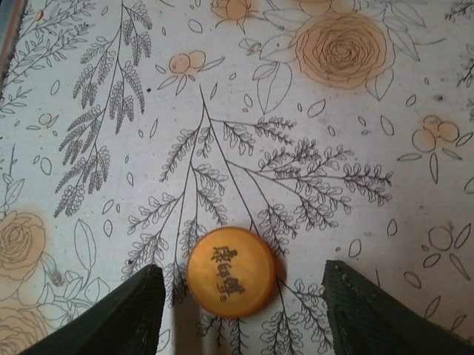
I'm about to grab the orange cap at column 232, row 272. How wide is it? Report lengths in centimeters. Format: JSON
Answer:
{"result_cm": 3.1}
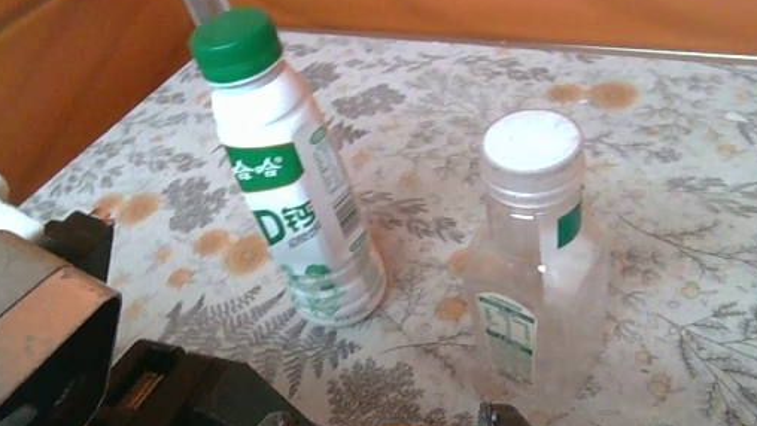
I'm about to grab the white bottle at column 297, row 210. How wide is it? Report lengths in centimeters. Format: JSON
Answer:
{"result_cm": 5.4}
